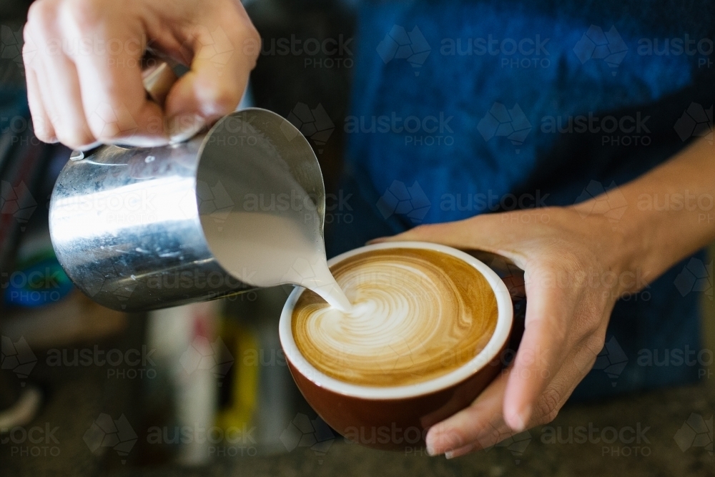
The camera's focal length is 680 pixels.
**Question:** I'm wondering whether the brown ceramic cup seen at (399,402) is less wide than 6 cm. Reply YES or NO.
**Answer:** NO

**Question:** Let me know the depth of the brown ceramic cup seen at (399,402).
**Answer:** Approximately 28 cm.

